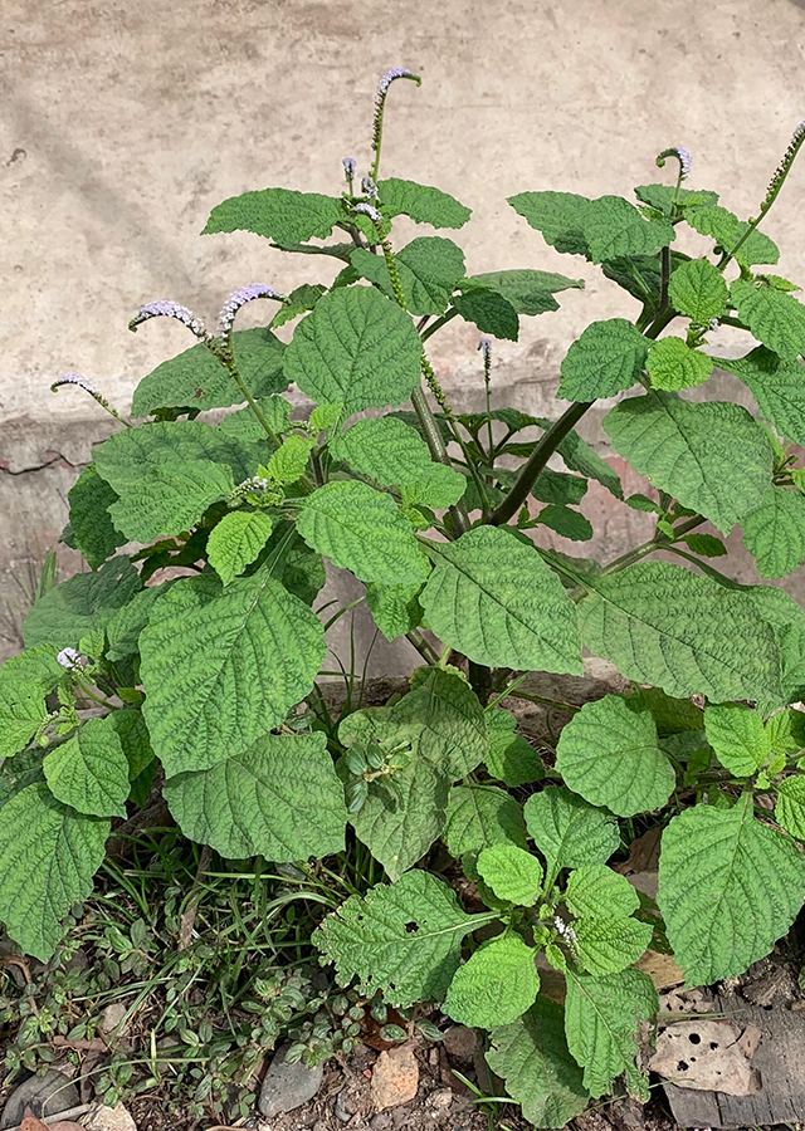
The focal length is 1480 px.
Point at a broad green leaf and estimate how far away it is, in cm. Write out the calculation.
Location: (225, 666)
Edges: (157, 754), (283, 588)
Apparent span = sqrt((283 - 157)^2 + (754 - 588)^2) = 208 px
Real span: about 9.9 cm
Distance = focal length * real span / apparent span = 1480 * 9.9 / 208 = 70.4 cm
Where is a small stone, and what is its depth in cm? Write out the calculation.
Location: (288, 1085)
Edges: (260, 1112), (322, 1065)
Apparent span = sqrt((322 - 260)^2 + (1112 - 1065)^2) = 78 px
Real span: about 4.3 cm
Distance = focal length * real span / apparent span = 1480 * 4.3 / 78 = 81.6 cm
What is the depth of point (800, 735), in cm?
80.6
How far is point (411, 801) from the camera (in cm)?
81.0
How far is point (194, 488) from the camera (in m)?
0.712
